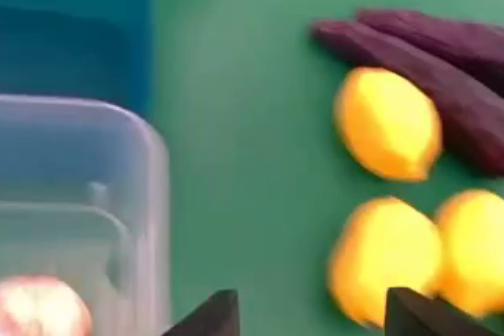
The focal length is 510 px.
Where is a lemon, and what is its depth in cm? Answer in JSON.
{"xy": [385, 112], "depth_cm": 29.8}
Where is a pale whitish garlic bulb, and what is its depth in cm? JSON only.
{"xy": [32, 324], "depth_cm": 20.6}
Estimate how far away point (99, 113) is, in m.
0.209
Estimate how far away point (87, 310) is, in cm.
22.8
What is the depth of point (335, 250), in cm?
30.0
